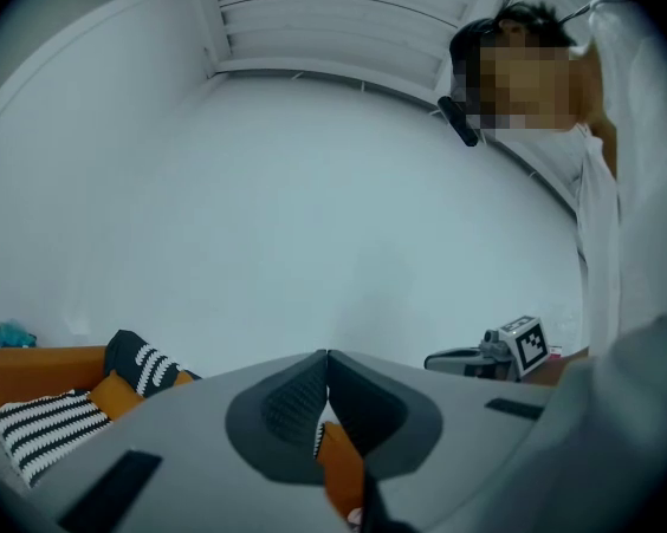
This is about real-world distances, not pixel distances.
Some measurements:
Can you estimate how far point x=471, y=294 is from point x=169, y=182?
The actual distance between point x=169, y=182 and point x=471, y=294 is close to 172.7 centimetres.
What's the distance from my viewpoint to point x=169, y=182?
The picture puts point x=169, y=182 at a depth of 75.2 centimetres.
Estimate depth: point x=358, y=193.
Looking through the camera, point x=358, y=193 is about 82.5 centimetres away.
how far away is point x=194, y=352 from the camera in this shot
Point x=194, y=352 sits 57.4 centimetres from the camera.
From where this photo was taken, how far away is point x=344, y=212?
Along the camera's viewing axis, point x=344, y=212 is 79.7 centimetres out.
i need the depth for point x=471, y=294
By my estimate, point x=471, y=294 is 72.6 centimetres from the camera.
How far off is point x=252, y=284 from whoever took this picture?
The picture puts point x=252, y=284 at a depth of 68.2 centimetres.
